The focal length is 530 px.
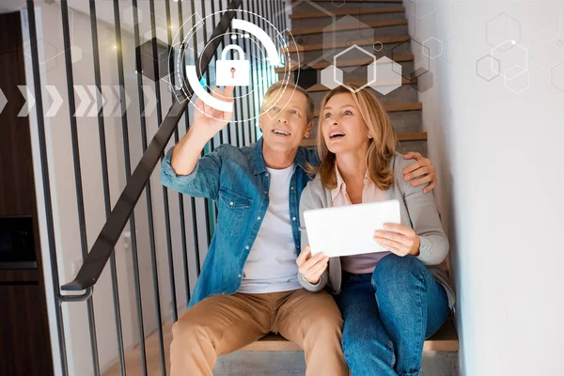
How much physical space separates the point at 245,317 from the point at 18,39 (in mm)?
2000

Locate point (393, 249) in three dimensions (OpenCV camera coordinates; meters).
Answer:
(0.23, 0.13, 1.10)

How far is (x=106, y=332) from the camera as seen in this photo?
2848mm

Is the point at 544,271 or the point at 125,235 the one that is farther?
the point at 125,235

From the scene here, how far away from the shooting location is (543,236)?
0.62 meters

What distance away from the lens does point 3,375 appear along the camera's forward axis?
8.58 ft

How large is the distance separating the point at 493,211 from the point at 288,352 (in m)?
0.70

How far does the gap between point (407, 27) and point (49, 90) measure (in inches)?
68.6

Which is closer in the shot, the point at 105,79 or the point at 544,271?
the point at 544,271

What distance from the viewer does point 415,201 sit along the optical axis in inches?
48.7

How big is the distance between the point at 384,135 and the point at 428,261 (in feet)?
1.16

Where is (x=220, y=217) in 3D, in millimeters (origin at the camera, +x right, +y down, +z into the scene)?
(-161, 78, 1398)

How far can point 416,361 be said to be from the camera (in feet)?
3.53

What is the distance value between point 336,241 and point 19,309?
2.09m

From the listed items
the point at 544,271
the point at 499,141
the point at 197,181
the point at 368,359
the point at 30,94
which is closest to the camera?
the point at 544,271

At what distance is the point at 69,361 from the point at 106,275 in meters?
0.48

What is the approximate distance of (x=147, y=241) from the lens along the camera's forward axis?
338 centimetres

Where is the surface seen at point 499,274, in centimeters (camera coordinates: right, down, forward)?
(33, 13, 80)

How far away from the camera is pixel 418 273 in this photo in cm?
110

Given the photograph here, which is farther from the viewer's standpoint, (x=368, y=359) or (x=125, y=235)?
(x=125, y=235)

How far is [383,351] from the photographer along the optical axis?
1.06m

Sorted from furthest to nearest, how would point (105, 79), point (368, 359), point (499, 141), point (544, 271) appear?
1. point (105, 79)
2. point (368, 359)
3. point (499, 141)
4. point (544, 271)

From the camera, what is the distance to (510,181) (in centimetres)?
71
